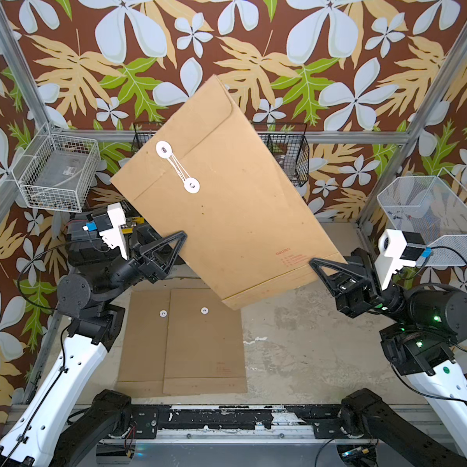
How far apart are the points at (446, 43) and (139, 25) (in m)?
0.814
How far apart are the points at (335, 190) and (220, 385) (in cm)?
85.1
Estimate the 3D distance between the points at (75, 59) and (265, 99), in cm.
55.1
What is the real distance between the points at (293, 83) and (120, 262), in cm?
72.7
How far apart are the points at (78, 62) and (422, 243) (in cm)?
92.7
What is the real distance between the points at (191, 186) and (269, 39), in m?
0.588
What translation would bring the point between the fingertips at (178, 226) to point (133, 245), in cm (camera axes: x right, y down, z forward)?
-7.7, 3.4, -1.7
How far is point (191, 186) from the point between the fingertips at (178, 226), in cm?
10.4
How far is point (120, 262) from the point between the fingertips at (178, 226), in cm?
12.0
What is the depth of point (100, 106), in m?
0.887
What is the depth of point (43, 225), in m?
0.918
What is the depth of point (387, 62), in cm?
79.5
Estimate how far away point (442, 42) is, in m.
0.762
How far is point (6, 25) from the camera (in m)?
0.722
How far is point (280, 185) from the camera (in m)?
0.389
